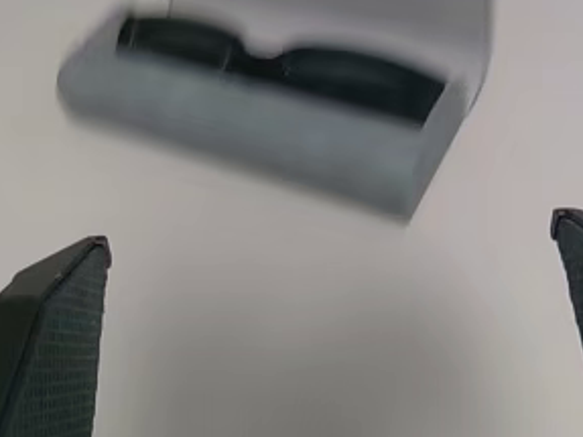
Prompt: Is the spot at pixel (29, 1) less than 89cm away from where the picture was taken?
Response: yes

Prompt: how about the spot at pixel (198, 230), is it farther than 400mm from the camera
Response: no

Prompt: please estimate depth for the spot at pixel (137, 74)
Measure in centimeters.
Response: Looks like 31cm.

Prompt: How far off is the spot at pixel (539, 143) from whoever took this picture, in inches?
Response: I'd estimate 12in.

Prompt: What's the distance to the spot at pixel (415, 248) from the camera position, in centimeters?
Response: It's 28cm away.

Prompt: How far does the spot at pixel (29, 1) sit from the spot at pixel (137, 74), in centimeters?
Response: About 13cm, straight-line.

